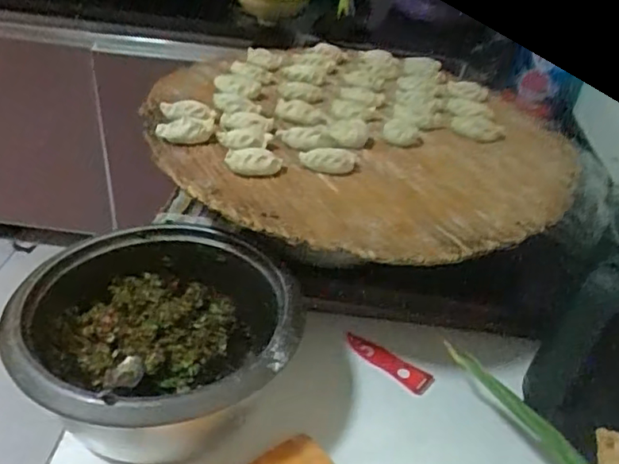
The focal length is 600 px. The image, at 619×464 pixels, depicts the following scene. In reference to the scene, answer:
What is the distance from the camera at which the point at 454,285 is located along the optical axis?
675 mm

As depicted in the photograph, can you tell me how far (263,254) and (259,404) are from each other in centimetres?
14.8

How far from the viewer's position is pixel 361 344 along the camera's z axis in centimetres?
67.1

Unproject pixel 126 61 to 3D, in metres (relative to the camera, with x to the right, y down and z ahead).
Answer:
(-0.433, -0.403, 1.429)

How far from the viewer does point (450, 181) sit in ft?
2.018

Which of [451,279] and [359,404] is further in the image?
[451,279]

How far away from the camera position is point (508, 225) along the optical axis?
572 mm

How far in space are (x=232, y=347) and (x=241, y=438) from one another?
0.338ft

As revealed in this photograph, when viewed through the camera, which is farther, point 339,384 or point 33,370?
point 339,384

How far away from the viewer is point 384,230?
546 millimetres

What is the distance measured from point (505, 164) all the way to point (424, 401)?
0.881ft

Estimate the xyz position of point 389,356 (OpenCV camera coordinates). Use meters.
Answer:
(0.087, 0.136, 0.661)

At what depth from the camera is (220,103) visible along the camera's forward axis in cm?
70.1

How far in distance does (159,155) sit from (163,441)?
11.15 inches

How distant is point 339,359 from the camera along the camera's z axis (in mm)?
597

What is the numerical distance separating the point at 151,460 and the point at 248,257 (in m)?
0.211

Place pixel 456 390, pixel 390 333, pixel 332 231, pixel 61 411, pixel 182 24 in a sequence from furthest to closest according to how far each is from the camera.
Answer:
pixel 182 24 > pixel 390 333 > pixel 456 390 > pixel 332 231 > pixel 61 411

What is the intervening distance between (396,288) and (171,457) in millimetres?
295

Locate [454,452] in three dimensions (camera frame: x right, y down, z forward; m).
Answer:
(0.138, 0.209, 0.573)

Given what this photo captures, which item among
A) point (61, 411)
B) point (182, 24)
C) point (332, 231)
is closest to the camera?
point (61, 411)

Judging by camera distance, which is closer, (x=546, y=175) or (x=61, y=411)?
(x=61, y=411)

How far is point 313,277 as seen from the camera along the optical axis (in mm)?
663

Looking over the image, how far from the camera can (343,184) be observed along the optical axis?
0.608m
